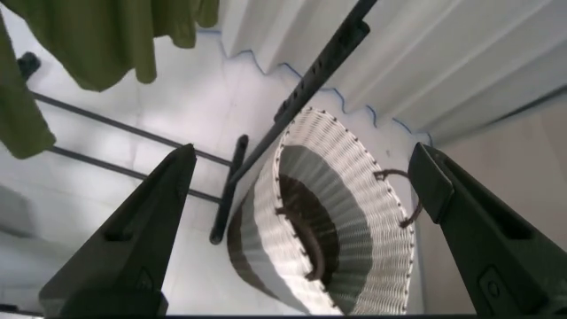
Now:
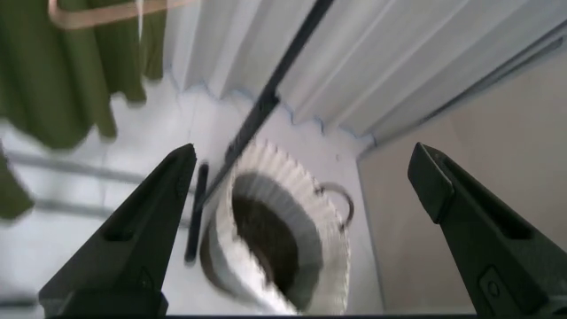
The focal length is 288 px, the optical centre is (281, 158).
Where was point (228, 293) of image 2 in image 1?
[255, 279]
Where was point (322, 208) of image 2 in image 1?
[381, 198]
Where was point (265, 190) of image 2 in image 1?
[311, 169]
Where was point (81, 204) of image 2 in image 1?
[109, 160]
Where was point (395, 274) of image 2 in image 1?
[446, 293]
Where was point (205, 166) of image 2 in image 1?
[244, 138]
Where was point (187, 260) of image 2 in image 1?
[213, 235]
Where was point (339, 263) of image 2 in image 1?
[396, 265]
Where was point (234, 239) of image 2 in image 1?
[277, 213]
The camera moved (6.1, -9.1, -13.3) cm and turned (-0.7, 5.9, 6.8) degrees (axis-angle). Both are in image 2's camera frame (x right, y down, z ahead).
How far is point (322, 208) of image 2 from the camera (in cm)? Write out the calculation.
Same point in image 1: (381, 198)
Lens distortion: small
Without the rotation = (381, 198) rotated by (0.7, -5.9, -6.8) degrees = (352, 183)
Shift in x = 352 - 322 = 30 px
Pixels from centre = 352 - 281 = 71 px
Depth = (focal length * move right - pixels from centre * move ahead) / shift = (288 * 6.1 - 71 * (-13.3)) / 30 = (1756.8 - (-944.3)) / 30 = 2701.1 / 30 = 90.0 cm
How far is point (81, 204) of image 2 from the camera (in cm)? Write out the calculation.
Same point in image 1: (109, 160)
Lens distortion: small
Without the rotation = (109, 160) rotated by (0.7, -5.9, -6.8) degrees = (68, 180)
Shift in y = 180 - 204 = -24 px
Pixels from centre = 180 - 158 = 22 px
Depth = (focal length * move down - pixels from centre * move ahead) / shift = (288 * (-9.1) - 22 * (-13.3)) / (-24) = (-2620.8 - (-292.6)) / (-24) = -2328.2 / (-24) = 97.0 cm
